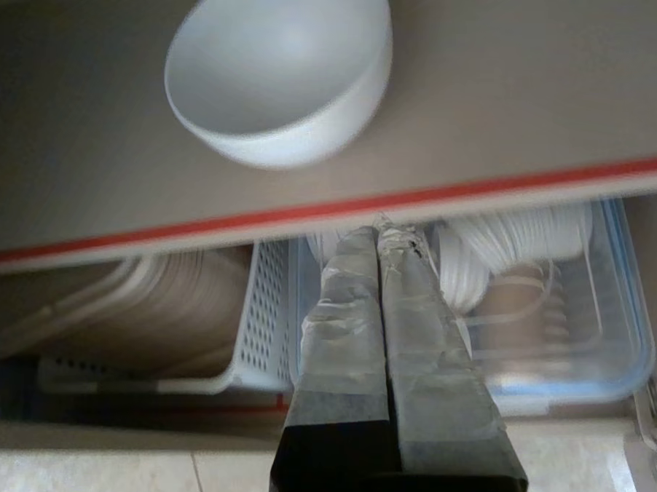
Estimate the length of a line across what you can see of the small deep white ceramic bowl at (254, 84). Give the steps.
Real size ≈ 11.7 cm
Edges: (164, 84), (387, 84)
Size in pixels = 387 - 164 = 223 px
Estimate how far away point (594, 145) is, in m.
0.227
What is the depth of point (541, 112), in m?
0.243
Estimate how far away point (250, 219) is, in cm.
27.0
